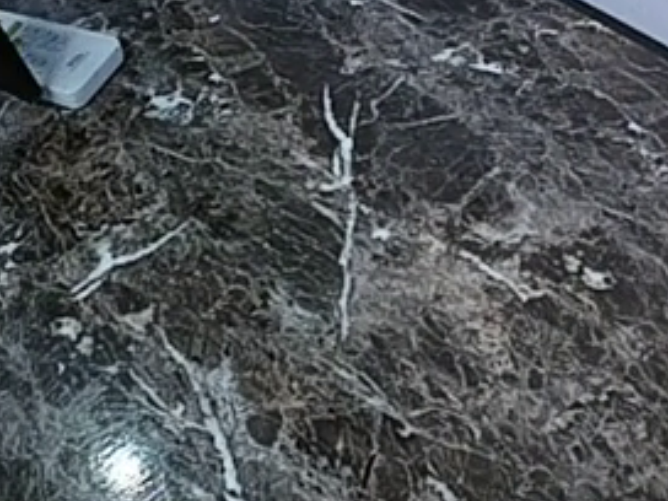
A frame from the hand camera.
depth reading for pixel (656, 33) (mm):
527
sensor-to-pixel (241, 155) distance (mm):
459
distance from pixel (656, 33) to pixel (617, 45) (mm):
50
